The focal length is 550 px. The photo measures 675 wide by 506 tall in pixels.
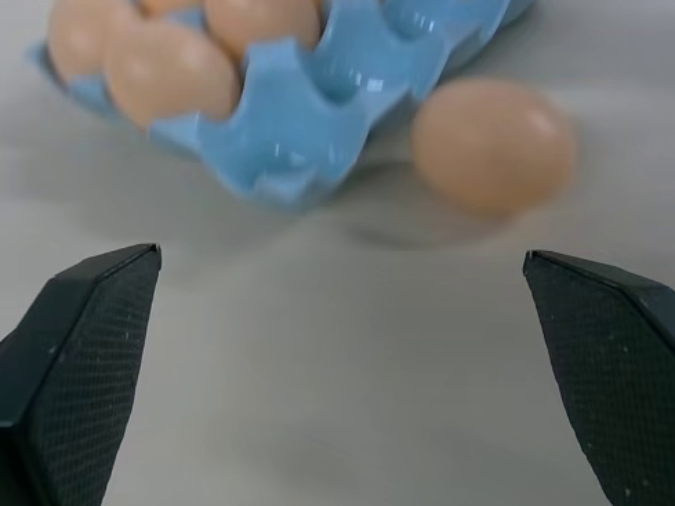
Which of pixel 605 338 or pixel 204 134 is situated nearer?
pixel 605 338

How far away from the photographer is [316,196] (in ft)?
0.560

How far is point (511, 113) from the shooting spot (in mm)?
159

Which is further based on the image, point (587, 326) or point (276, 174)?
point (276, 174)

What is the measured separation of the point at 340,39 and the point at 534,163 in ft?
0.300

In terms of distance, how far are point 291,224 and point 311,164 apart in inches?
0.82

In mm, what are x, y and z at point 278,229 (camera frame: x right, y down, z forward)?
(-20, -8, 181)

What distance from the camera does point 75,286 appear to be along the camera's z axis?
7.3cm

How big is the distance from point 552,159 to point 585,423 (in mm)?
94

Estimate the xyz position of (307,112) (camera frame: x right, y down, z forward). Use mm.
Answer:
(-10, -48, 183)

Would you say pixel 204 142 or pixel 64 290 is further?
pixel 204 142

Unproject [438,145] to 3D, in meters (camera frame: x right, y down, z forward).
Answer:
(0.030, -0.032, 0.165)

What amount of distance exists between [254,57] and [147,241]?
2.90 inches

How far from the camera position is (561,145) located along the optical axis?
160 mm

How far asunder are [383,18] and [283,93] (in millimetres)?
59

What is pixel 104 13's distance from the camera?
19.5 cm

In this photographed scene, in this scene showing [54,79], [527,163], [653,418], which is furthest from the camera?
[54,79]

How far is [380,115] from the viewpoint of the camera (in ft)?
0.555

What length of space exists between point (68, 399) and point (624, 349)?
0.072 meters

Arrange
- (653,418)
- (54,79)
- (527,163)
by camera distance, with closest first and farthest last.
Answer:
(653,418), (527,163), (54,79)

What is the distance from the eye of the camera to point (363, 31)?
0.208 metres

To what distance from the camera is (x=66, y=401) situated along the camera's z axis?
2.48 inches

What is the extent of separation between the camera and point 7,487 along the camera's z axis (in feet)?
0.188
